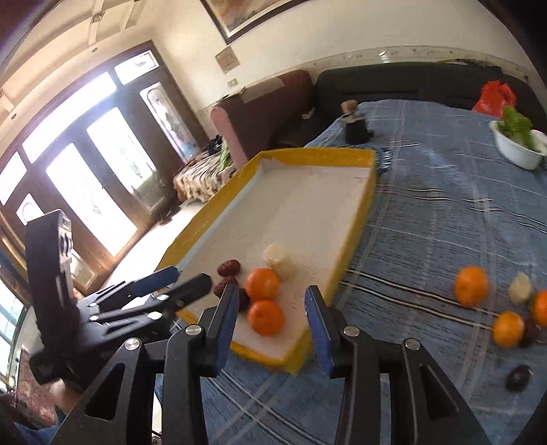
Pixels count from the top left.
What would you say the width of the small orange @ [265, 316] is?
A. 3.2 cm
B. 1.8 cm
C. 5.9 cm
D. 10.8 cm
A. 3.2 cm
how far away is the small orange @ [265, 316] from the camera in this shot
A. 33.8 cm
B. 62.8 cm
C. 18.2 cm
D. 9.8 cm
C. 18.2 cm
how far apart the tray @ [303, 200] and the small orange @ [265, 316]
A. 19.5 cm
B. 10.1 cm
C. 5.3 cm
A. 19.5 cm
